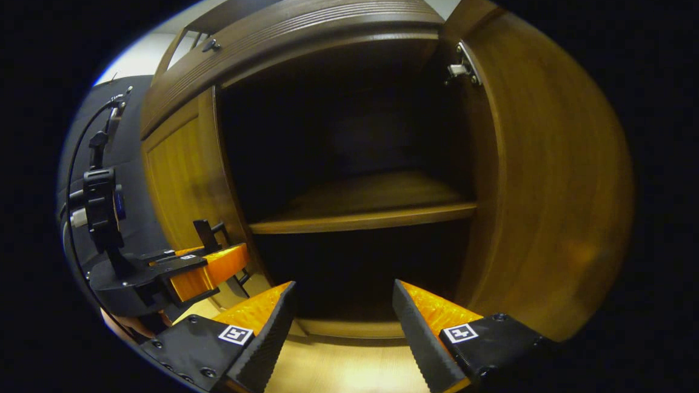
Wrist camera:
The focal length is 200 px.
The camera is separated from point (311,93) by 0.36 m.
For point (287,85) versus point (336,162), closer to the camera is point (287,85).
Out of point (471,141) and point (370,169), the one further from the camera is point (370,169).
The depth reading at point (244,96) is 0.22 m.
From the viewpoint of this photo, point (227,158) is 0.19 m away.
